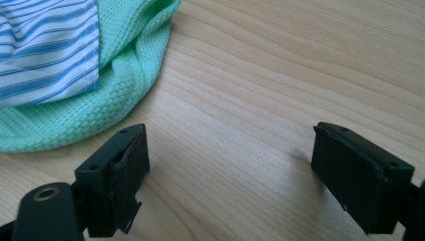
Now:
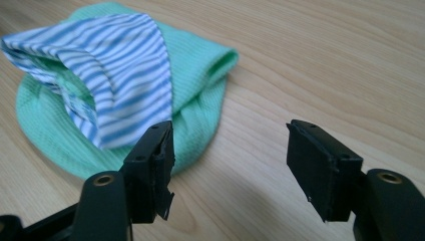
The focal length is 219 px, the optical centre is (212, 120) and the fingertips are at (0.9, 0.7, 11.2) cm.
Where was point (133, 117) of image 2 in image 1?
[47, 69]
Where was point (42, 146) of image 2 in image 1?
out of view
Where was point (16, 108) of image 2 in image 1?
out of view
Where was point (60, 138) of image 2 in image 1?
out of view
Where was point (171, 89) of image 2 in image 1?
[98, 37]
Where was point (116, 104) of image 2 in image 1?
[19, 51]
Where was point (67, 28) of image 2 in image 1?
out of view
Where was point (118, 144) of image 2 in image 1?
[25, 100]
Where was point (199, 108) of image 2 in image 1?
[136, 60]
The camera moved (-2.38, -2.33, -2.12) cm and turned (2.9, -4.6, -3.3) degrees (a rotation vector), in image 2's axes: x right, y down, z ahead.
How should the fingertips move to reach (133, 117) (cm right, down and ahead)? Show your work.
In image 1: (47, 69)
Lens distortion: small
With the camera's turn undone = (47, 69) rotated by (-2.9, 4.6, 3.3) degrees = (77, 75)
Parallax in x = 77 − 133 = -56 px
Pixels from centre = 77 − 212 = -135 px
Depth = (focal length × move right − pixels from centre × move ahead) ÷ parallax = (219 × (-2.38) − (-135) × (-2.12)) ÷ (-56) = (-521.22 − 286.2) ÷ (-56) = -807.42 ÷ (-56) = 14.4 cm
Right of the camera = (x − centre x) × depth ÷ focal length = (133 − 212) × 14.4 ÷ 219 = -5.2 cm
Down from the camera = (y − centre y) × depth ÷ focal length = (117 − 120) × 14.4 ÷ 219 = -0.2 cm
Offset = (right, down, depth) − fingertips = (-5.2, -0.2, 14.4) − (0.9, 0.7, 11.2) = (-6.1, -0.9, 3.2) cm
Is that point where the fingertips would close? no
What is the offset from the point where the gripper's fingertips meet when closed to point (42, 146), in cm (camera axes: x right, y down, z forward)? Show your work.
In image 1: out of view, so can't triangulate
Depth ≈ 14.1 cm
Right of the camera ≈ -11.1 cm
Down from the camera ≈ 1.7 cm
Offset = (right, down, depth) − fingertips = (-11.1, 1.7, 14.1) − (0.9, 0.7, 11.2) = (-12.0, 1.0, 2.9) cm
Is that point where the fingertips would close? no
